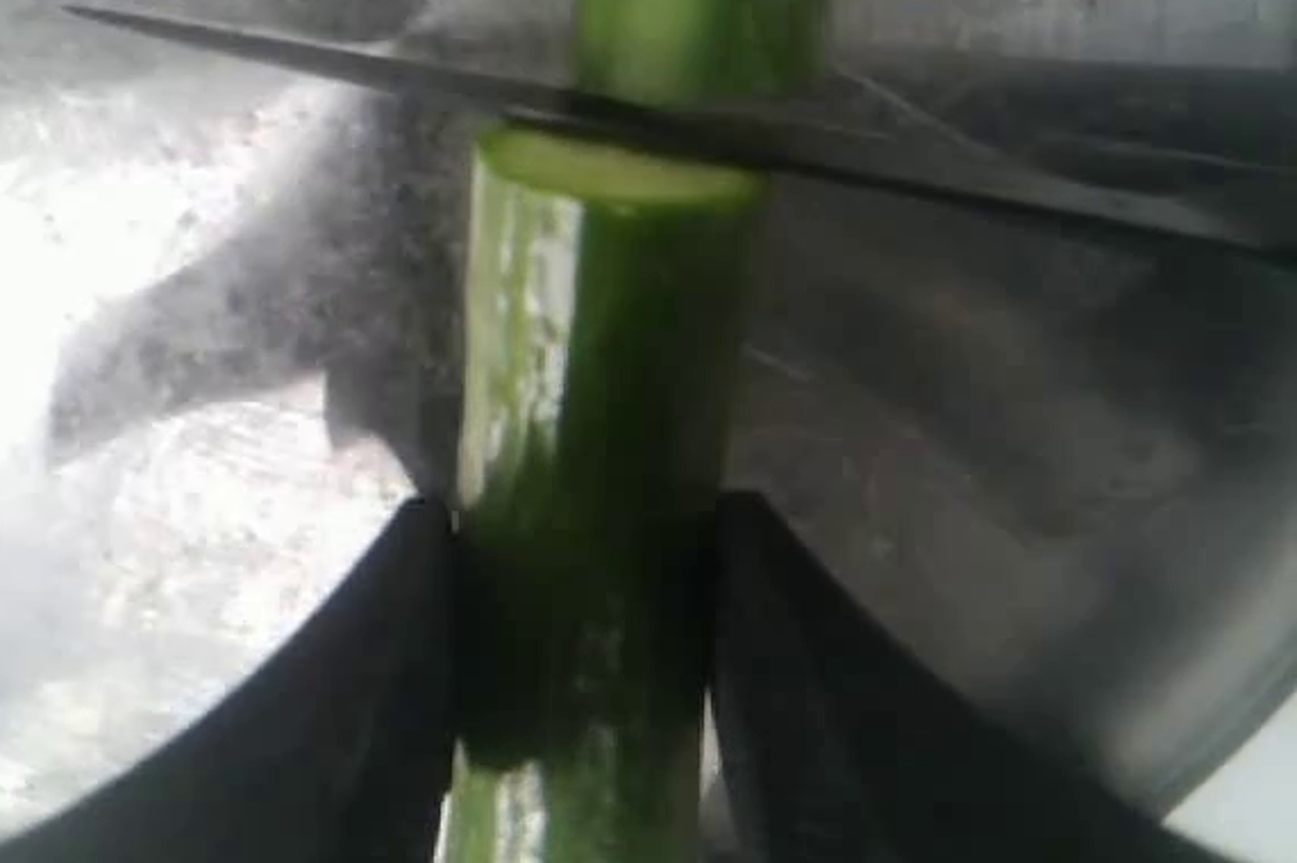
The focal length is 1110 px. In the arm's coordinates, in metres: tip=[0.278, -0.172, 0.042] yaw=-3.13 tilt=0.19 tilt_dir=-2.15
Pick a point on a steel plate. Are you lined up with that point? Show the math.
Steel plate: pixel (119, 353)
Where the gripper would land: (583, 576)
Offset right in the picture ~ -0.052 m
Offset up in the picture ~ 0.022 m
Picture right, in the arm's axes = (cos(yaw), sin(yaw)) = (cos(-3.13), sin(-3.13)) = (-1.000, -0.012)
Picture up, in the arm's axes = (-sin(yaw), cos(yaw)) = (0.012, -1.000)
Move = offset right * picture right + offset up * picture up = -0.052 * (-1.000, -0.012) + 0.022 * (0.012, -1.000) = (0.052, -0.021) m
Goal = tip + move = (0.278, -0.172) + (0.052, -0.021) = (0.330, -0.193) m
Length of the move = sqrt(0.052**2 + (-0.021)**2) = 0.056 m
Lined up (within 0.02 m)? 0.056 >= 0.02, so no
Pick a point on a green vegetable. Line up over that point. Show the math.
Green vegetable: pixel (605, 398)
Where the gripper would land: (583, 576)
Offset right in the picture ~ -0.002 m
Offset up in the picture ~ 0.027 m
Picture right, in the arm's axes = (cos(yaw), sin(yaw)) = (cos(-3.13), sin(-3.13)) = (-1.000, -0.012)
Picture up, in the arm's axes = (-sin(yaw), cos(yaw)) = (0.012, -1.000)
Move = offset right * picture right + offset up * picture up = -0.002 * (-1.000, -0.012) + 0.027 * (0.012, -1.000) = (0.002, -0.027) m
Goal = tip + move = (0.278, -0.172) + (0.002, -0.027) = (0.280, -0.199) m
Length of the move = sqrt(0.002**2 + (-0.027)**2) = 0.027 m
Already lined up (within 0.02 m)? 0.027 >= 0.02, so no
